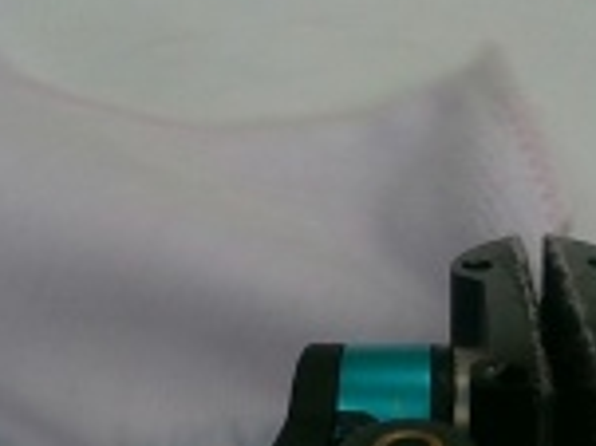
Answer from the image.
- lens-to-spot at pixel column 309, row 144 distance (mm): 167
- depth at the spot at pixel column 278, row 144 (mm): 168
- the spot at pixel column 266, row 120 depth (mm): 171
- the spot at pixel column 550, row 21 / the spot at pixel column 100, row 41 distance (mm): 93
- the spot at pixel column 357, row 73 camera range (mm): 175
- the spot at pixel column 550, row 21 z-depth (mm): 177
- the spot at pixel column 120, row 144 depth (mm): 167
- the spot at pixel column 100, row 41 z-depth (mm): 188
